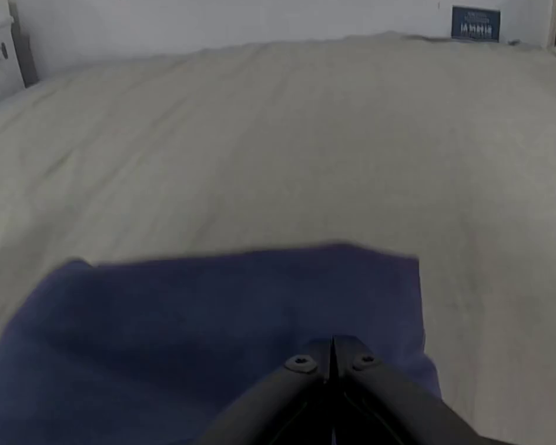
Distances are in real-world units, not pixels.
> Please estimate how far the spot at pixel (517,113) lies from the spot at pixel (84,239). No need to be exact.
505 mm.
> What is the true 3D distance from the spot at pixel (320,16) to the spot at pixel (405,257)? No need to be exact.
1020 mm.
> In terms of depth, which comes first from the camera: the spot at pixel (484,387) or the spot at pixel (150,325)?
The spot at pixel (484,387).
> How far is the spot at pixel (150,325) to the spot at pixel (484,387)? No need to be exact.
184 mm.
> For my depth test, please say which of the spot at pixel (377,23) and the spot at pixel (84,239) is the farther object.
The spot at pixel (377,23).
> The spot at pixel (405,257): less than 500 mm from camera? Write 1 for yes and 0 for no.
1
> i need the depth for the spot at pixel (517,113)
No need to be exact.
338 mm.
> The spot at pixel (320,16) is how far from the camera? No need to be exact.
944 mm.
